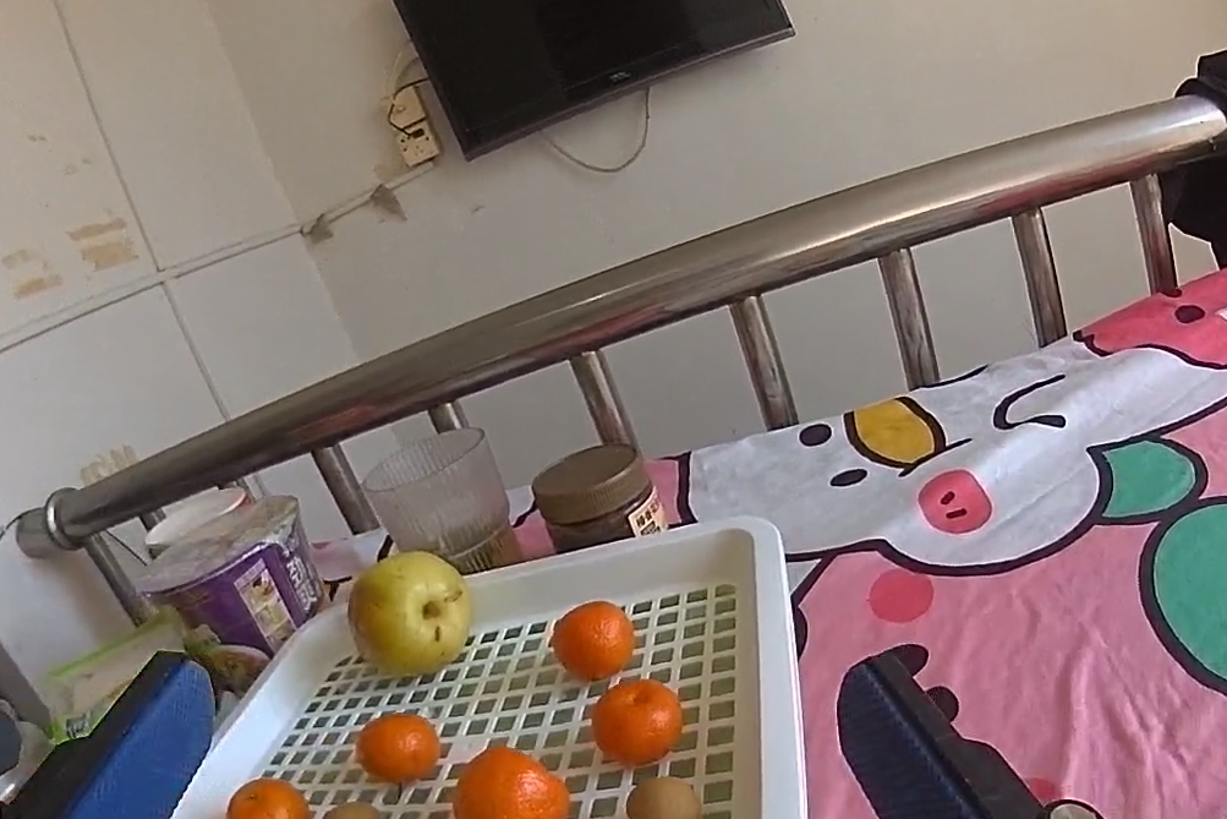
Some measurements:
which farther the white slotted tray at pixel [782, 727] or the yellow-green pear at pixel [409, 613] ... the yellow-green pear
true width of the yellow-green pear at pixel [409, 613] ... 6.8 cm
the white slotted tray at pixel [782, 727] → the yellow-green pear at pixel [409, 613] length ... 21.2 cm
